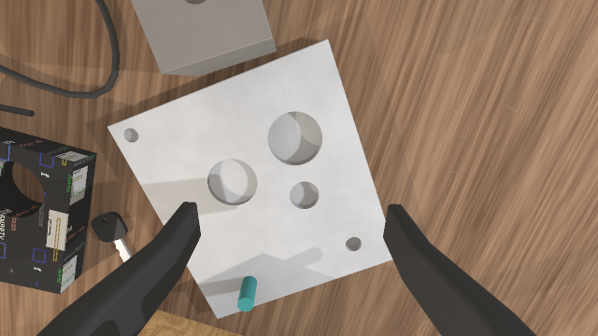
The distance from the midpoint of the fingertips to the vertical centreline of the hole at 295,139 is 1.2 inches.
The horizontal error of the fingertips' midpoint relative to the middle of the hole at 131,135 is 4.3 inches.
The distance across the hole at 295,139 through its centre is 1.4 inches.
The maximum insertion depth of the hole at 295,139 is 0.4 inches.
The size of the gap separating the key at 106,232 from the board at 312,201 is 1.3 inches.
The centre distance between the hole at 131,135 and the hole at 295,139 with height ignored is 4.2 inches.
